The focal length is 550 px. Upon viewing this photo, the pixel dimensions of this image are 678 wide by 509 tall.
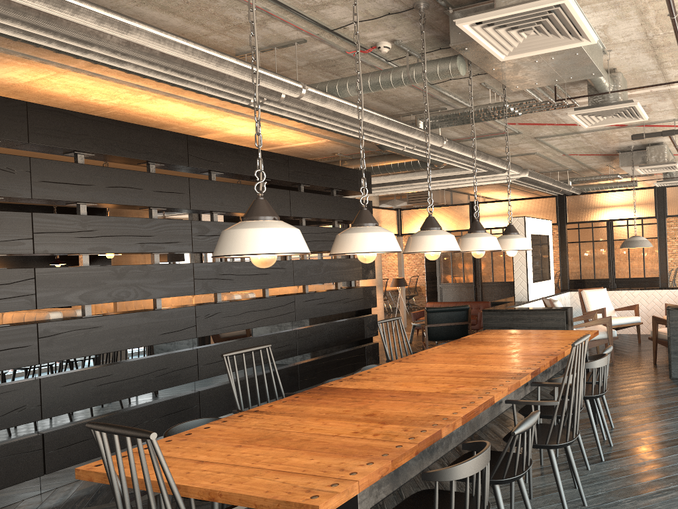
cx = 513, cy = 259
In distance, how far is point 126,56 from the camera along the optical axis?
122 inches

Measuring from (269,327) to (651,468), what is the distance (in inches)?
163

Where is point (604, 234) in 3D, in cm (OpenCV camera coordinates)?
(198, -56, 1200)

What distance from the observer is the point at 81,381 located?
13.4ft

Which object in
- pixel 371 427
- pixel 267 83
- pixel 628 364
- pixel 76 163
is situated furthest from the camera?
pixel 628 364

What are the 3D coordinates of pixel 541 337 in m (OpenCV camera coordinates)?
(0.25, 0.68, 4.85)

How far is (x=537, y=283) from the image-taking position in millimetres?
8749

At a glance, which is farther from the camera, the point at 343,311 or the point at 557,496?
the point at 343,311

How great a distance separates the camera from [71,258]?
9.24 meters

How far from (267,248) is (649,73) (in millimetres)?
3982

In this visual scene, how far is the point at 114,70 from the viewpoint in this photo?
14.1 ft

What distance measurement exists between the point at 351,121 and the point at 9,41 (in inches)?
88.5

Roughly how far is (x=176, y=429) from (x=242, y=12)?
2.48 m

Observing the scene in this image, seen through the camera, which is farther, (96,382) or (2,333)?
(96,382)

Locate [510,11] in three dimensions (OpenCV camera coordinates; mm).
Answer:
(-18, -1228, 2724)

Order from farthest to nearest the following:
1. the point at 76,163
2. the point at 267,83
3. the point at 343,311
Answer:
the point at 343,311 → the point at 76,163 → the point at 267,83

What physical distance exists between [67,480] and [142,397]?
73 centimetres

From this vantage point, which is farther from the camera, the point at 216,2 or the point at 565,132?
the point at 565,132

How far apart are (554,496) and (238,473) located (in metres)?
2.06

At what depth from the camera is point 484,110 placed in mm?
5139

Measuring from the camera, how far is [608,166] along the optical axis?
10061 millimetres

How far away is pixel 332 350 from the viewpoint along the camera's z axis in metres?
6.71

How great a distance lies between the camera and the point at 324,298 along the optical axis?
6.55 m
